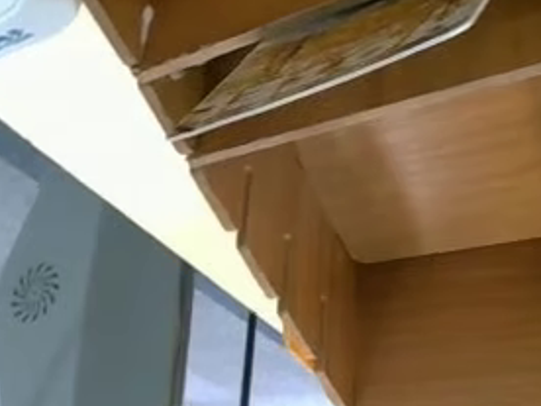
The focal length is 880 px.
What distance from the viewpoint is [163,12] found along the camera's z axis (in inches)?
7.64

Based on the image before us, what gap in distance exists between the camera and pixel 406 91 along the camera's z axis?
0.177 meters

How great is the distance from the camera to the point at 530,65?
0.164 metres

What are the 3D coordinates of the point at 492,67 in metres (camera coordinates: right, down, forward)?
(0.042, -0.025, 0.168)

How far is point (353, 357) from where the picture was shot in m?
0.267

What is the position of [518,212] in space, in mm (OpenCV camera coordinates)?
(72, 3, 254)

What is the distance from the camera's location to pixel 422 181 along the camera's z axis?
0.252 m

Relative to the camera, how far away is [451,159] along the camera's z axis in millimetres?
245

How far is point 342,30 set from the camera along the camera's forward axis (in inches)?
6.22

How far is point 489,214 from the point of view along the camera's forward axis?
256 mm

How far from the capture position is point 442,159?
245mm
